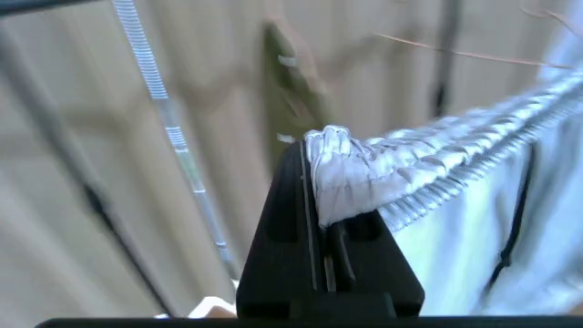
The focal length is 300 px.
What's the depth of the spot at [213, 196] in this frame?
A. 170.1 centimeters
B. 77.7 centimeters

B

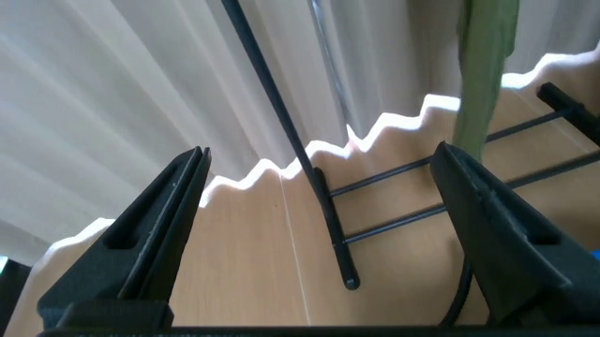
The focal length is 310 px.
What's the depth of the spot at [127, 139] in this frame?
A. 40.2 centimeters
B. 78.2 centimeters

B

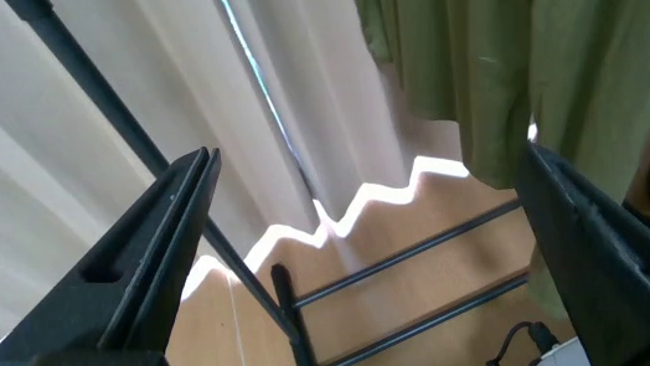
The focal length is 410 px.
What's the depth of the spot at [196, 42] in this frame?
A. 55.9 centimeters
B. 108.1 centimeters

A

